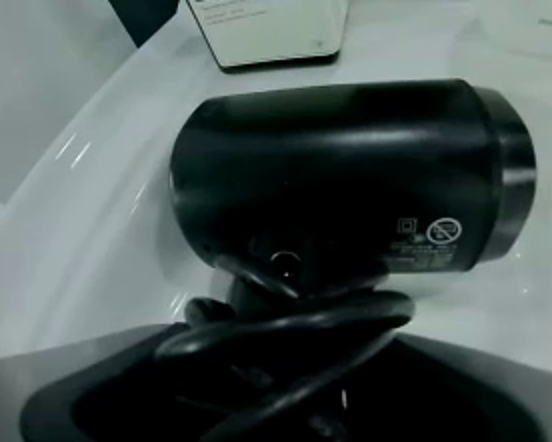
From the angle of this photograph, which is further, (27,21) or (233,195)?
(27,21)

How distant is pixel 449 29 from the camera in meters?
0.119

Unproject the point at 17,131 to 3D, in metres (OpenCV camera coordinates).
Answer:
(-0.254, -0.080, 0.234)

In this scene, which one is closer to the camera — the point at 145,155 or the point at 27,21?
the point at 145,155

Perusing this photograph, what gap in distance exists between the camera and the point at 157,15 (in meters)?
0.320

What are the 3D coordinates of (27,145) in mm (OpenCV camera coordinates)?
(-251, -69, 247)

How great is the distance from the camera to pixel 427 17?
12.6 cm

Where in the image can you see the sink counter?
[65, 197]

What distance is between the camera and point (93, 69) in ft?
0.956

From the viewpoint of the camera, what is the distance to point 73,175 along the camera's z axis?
13.8 cm

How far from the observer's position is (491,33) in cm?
10.4

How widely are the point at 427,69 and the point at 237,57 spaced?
0.092 meters

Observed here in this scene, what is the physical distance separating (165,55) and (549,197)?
0.217 meters

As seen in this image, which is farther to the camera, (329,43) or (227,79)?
(227,79)

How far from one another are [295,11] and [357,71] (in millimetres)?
40

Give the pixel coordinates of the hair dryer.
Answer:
[349, 177]

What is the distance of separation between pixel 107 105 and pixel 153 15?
10.25 inches

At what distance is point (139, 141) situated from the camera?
0.144m

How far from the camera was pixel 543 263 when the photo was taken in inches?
3.16
